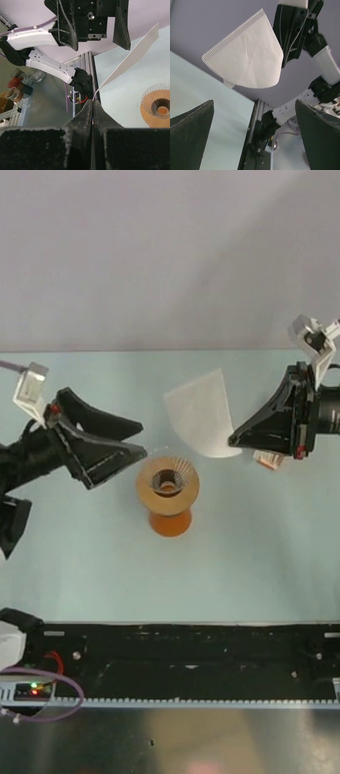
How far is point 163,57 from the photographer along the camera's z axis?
0.622 m

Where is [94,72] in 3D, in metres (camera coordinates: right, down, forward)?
(0.054, -0.071, 0.783)

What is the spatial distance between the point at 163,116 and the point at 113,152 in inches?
15.75

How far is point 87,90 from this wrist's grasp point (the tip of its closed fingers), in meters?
0.526

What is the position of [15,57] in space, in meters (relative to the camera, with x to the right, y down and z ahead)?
(-0.256, -0.101, 0.525)

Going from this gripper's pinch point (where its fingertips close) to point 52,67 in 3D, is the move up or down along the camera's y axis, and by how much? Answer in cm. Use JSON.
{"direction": "up", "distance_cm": 8.8}

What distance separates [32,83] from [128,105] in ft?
2.305

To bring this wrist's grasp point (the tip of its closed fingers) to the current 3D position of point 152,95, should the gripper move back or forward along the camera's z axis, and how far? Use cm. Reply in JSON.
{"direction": "forward", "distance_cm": 25.3}

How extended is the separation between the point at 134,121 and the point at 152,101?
0.162 meters

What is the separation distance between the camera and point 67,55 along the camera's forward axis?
36.93 inches

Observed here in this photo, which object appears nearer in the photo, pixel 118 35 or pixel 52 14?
pixel 118 35

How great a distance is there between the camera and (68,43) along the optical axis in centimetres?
25.7

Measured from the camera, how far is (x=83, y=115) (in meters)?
0.096

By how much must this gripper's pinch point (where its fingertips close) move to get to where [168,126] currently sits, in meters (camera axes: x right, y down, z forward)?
(0.205, 0.088, 0.188)

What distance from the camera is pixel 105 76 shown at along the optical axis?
2.396ft

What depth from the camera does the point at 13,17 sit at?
2.345 ft

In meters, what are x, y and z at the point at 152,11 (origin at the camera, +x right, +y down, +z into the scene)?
(0.361, -0.396, 0.718)

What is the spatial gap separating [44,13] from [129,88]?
0.554m

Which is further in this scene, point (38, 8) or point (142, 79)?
point (38, 8)

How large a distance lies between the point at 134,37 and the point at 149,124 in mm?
635

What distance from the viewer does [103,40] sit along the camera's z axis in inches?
33.39

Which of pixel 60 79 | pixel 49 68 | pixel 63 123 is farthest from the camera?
pixel 60 79

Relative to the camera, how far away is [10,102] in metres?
1.017

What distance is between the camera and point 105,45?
2.876 ft

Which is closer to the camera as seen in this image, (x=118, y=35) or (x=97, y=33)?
(x=118, y=35)

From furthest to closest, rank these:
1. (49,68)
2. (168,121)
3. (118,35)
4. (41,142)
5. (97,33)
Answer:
1. (49,68)
2. (168,121)
3. (97,33)
4. (118,35)
5. (41,142)

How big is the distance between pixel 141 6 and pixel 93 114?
793 millimetres
